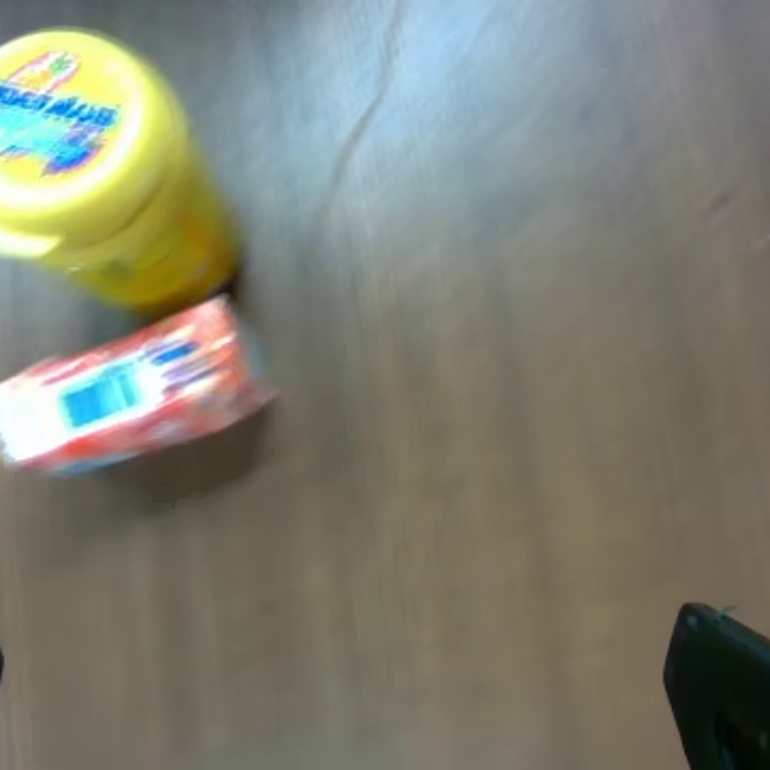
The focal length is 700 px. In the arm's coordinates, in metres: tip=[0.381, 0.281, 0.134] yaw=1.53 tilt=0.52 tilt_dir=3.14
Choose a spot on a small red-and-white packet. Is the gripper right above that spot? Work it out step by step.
Small red-and-white packet: at (157, 388)
Spot straight below the gripper: (343, 520)
Gap right in the picture ≈ -0.054 m
Gap up in the picture ≈ 0.042 m
Picture right, in the arm's axes = (cos(yaw), sin(yaw)) = (cos(1.53), sin(1.53)) = (0.041, 0.999)
Picture up, in the arm's axes = (-sin(yaw), cos(yaw)) = (-0.999, 0.041)
Move = gap right × picture right + gap up × picture up = -0.054 × (0.041, 0.999) + 0.042 × (-0.999, 0.041) = (-0.044, -0.052) m
Goal = tip + move = (0.381, 0.281) + (-0.044, -0.052) = (0.337, 0.229) m
Length of the move = √((-0.044)² + (-0.052)²) = 0.068 m
Lined up (within 0.02 m)? 0.068 ≥ 0.02, so no
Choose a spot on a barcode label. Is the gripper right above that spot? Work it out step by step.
Barcode label: at (99, 398)
Spot straight below the gripper: (343, 520)
Gap right in the picture ≈ -0.071 m
Gap up in the picture ≈ 0.038 m
Picture right, in the arm's axes = (cos(yaw), sin(yaw)) = (cos(1.53), sin(1.53)) = (0.041, 0.999)
Picture up, in the arm's axes = (-sin(yaw), cos(yaw)) = (-0.999, 0.041)
Move = gap right × picture right + gap up × picture up = -0.071 × (0.041, 0.999) + 0.038 × (-0.999, 0.041) = (-0.041, -0.069) m
Goal = tip + move = (0.381, 0.281) + (-0.041, -0.069) = (0.340, 0.212) m
Length of the move = √((-0.041)² + (-0.069)²) = 0.080 m
Lined up (within 0.02 m)? 0.080 ≥ 0.02, so no
